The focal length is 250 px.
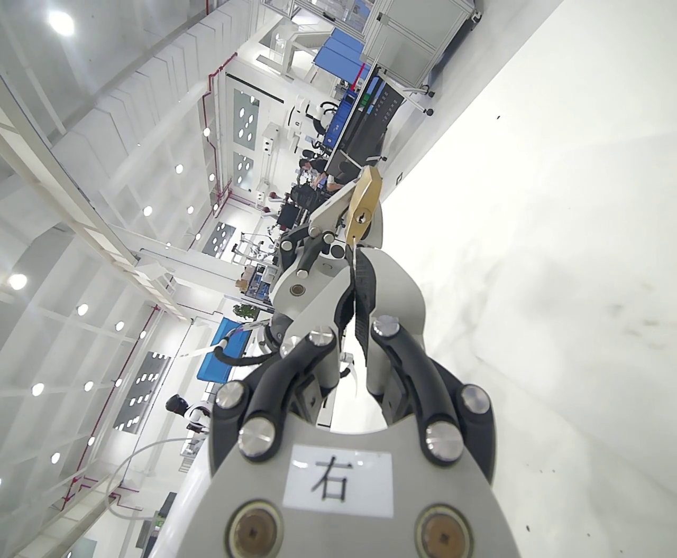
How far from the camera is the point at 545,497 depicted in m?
0.144

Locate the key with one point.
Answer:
(354, 260)

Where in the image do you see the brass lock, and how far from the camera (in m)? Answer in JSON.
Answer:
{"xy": [365, 204], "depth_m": 0.160}

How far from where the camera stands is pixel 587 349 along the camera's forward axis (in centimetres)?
15.3

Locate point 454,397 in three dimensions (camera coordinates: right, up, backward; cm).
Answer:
(3.2, -3.8, -7.0)

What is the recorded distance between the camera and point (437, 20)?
2.189 m

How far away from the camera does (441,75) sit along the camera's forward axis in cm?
246.6

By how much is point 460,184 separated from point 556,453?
30.6 centimetres

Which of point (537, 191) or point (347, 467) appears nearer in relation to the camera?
point (347, 467)

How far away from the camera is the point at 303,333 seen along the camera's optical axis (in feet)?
0.297

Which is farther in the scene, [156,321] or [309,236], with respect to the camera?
[156,321]

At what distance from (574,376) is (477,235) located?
16.7 cm

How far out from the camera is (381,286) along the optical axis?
100 mm

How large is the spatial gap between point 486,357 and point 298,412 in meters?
0.209

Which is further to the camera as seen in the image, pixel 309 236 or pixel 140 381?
pixel 140 381

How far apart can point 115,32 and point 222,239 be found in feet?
12.437

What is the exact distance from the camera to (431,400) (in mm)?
65

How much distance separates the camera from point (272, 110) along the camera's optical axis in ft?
16.777

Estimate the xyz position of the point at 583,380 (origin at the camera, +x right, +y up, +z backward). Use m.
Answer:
(0.152, -0.074, -0.149)
